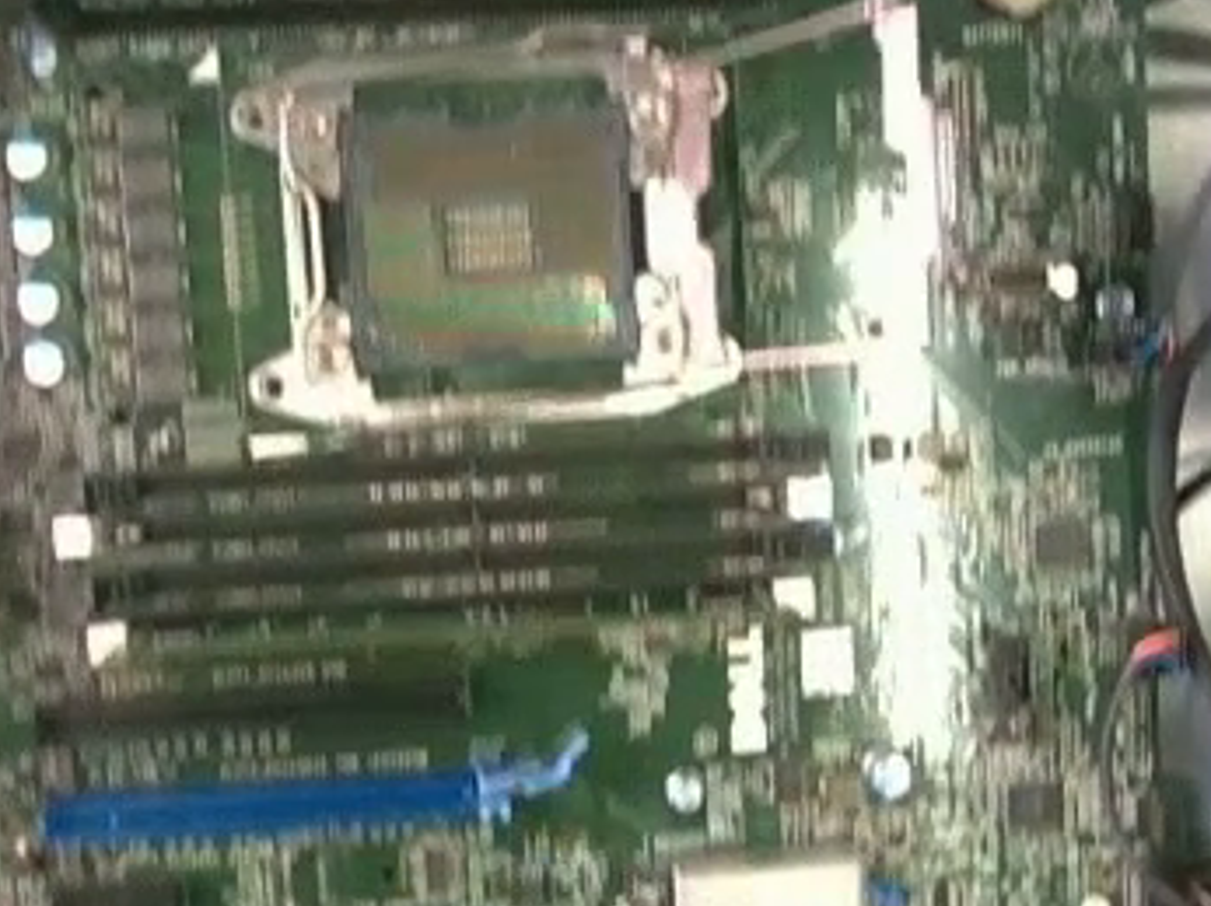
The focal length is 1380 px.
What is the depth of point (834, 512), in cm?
29.8
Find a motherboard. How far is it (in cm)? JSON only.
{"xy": [470, 337], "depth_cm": 28.7}
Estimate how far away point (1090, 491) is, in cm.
30.0
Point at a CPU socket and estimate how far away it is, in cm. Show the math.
Position in the image: (502, 264)
Endpoints: (285, 247), (698, 221)
Apparent size = √((698 - 285)² + (247 - 221)²) = 414 px
Real size ≈ 8.5 cm
Distance = focal length · real size / apparent size = 1380 · 8.5 / 414 = 28.3 cm
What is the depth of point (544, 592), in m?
0.29
